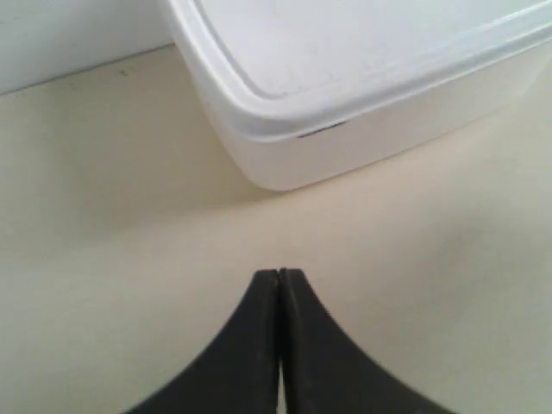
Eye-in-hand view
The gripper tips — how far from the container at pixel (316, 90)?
approx. 85 mm
